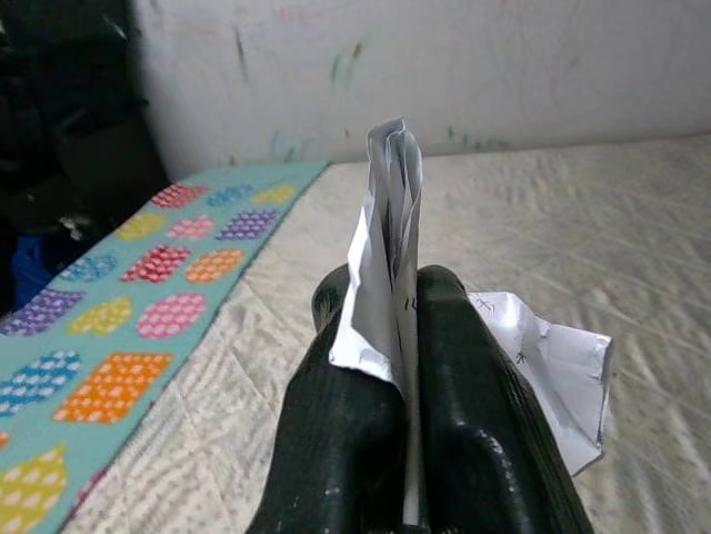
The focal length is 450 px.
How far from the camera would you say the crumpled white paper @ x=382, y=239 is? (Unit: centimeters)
7.9 centimeters
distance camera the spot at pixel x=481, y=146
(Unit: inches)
49.7 inches
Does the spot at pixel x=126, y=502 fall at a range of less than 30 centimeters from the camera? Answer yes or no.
no
